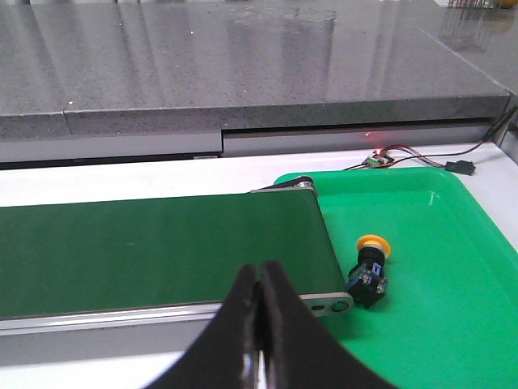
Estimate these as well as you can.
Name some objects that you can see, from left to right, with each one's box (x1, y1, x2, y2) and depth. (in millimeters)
- dark green board: [0, 190, 345, 318]; 390 mm
- dark green board: [304, 168, 518, 389]; 413 mm
- black and orange motor: [347, 234, 391, 308]; 403 mm
- black connector: [445, 160, 476, 176]; 611 mm

